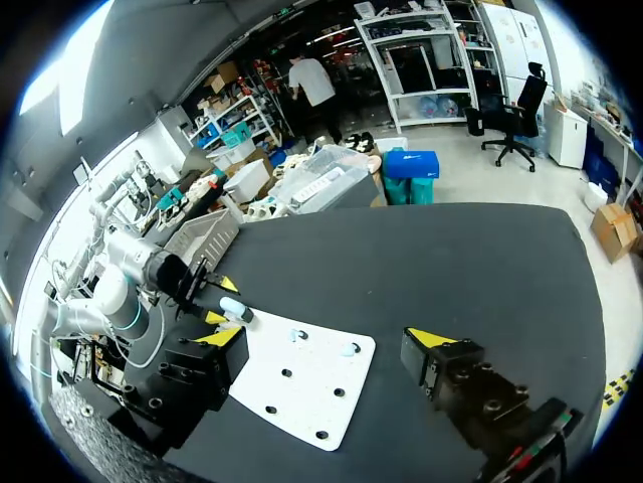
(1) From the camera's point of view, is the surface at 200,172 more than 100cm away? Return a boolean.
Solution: True
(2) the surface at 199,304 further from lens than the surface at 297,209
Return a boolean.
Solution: False
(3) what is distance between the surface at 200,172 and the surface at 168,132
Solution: 194.9cm.
